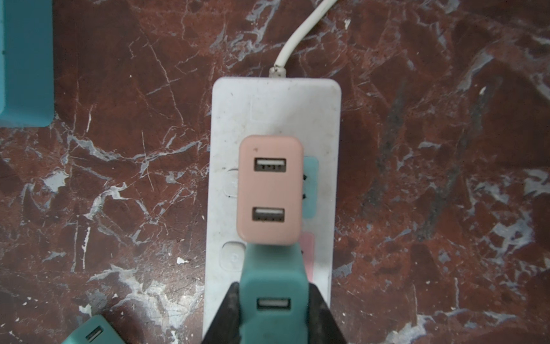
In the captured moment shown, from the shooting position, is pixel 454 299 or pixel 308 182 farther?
pixel 454 299

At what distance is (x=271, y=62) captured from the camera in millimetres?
158

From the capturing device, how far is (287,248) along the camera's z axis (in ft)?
0.311

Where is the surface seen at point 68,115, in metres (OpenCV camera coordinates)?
(-0.165, -0.042, 0.169)

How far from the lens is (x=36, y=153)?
0.171m

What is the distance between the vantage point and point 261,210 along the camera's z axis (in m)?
0.086

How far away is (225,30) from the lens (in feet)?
0.524

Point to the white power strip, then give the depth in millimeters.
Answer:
(271, 109), 129 millimeters

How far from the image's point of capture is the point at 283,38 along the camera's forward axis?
15.7 cm

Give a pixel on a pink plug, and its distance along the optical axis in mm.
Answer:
(271, 189), 84 mm

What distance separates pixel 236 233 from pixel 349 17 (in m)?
0.160

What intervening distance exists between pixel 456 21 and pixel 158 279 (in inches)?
10.99

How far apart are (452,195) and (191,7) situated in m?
0.229

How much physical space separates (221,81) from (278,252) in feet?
0.321

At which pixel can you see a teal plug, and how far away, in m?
[272, 285], 0.079 m

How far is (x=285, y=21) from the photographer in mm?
157

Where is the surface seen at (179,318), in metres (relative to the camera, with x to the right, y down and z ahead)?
(-0.074, 0.106, 0.167)

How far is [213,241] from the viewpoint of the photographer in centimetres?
13.3

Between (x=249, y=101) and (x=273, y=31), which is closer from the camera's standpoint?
(x=249, y=101)
